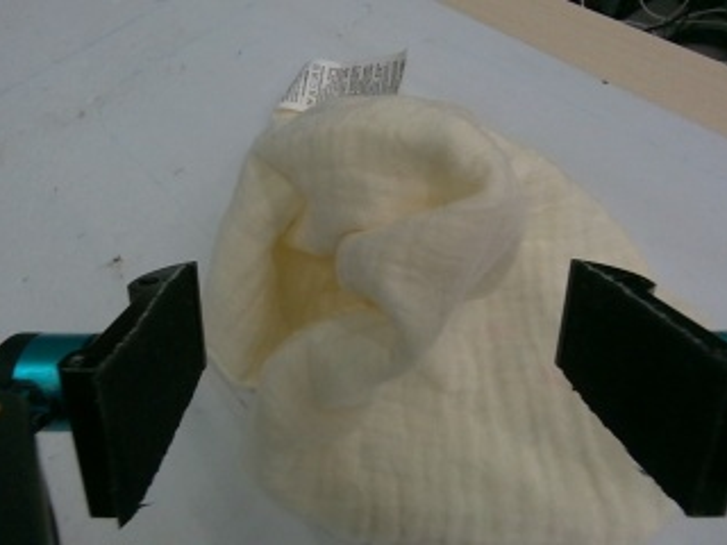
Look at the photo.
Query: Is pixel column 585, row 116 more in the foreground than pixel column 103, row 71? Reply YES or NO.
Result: YES
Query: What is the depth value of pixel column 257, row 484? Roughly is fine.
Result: 17 cm
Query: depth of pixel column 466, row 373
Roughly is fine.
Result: 18 cm
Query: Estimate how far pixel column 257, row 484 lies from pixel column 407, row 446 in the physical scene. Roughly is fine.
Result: 5 cm
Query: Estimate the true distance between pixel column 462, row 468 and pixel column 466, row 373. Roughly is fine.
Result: 3 cm
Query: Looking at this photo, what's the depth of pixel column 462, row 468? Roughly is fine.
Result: 17 cm
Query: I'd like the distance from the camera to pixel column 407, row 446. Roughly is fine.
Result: 17 cm
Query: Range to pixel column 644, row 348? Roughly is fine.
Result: 8 cm
